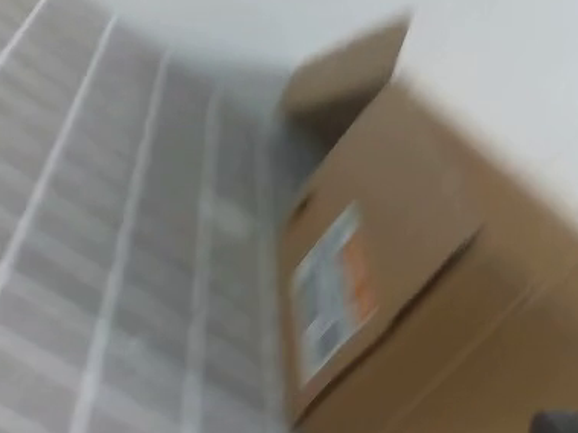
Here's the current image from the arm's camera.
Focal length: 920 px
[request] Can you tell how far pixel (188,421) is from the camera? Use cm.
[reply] 38.2 centimetres.
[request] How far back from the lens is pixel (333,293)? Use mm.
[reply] 483 millimetres.
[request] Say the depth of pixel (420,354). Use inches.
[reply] 16.2 inches.
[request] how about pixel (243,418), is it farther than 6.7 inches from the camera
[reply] Yes.
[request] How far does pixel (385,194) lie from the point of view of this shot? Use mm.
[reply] 495 millimetres.
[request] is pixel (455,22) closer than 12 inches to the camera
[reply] No.
